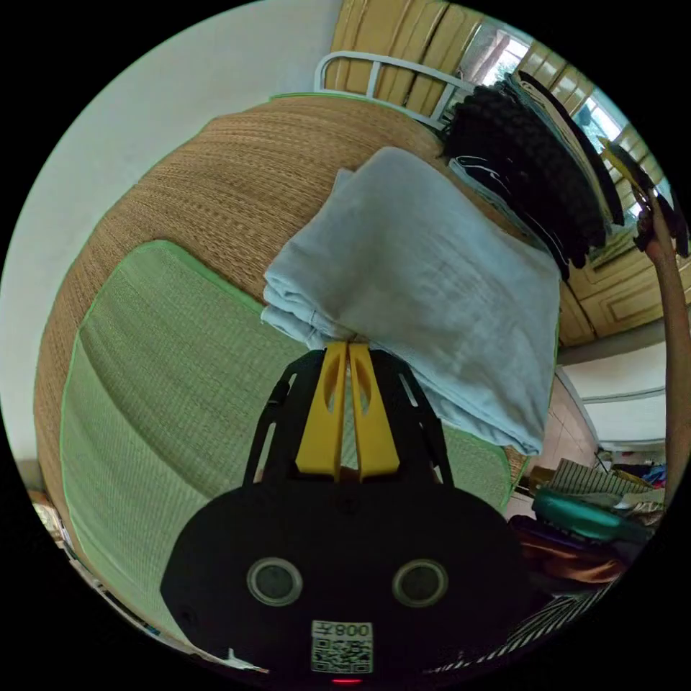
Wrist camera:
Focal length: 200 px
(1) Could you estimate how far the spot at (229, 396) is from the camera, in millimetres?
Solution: 290 millimetres
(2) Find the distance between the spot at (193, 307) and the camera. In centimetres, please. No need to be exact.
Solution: 31 centimetres
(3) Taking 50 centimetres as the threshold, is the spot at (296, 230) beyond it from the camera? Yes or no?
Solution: no
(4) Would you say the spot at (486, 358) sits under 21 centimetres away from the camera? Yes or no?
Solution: no
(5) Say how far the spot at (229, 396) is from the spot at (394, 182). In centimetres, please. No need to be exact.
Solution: 49 centimetres
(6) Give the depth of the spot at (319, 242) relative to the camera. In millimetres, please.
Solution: 271 millimetres
